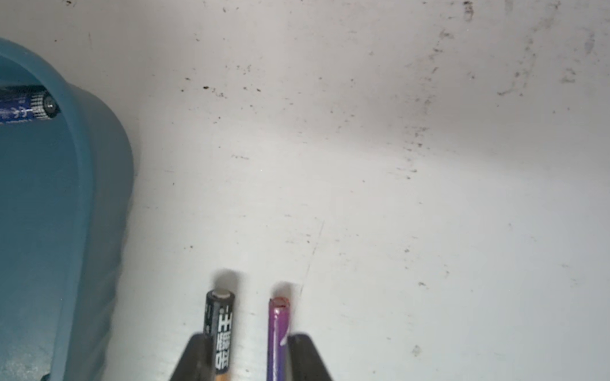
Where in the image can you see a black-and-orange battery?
(220, 330)

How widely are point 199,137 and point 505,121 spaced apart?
0.143m

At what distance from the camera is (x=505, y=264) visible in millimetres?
200

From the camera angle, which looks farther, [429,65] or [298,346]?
[429,65]

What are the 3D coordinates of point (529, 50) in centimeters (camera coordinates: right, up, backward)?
(10.1, 6.2, -19.2)

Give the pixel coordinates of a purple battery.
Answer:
(277, 347)

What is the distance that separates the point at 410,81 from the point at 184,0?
0.117 meters

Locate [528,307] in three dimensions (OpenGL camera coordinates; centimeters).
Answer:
(9.8, -4.7, -20.3)

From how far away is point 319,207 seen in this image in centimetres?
19.3

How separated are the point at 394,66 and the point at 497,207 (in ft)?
0.251

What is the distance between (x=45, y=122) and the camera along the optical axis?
0.178 m

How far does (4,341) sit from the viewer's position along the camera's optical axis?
18.9 cm

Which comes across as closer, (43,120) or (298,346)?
(298,346)

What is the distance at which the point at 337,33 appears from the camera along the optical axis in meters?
0.186

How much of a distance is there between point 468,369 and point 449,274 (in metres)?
0.041

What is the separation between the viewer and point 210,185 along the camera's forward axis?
0.621ft

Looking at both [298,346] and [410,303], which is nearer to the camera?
[298,346]

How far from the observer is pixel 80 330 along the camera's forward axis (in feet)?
0.446

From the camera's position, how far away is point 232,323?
19.7cm
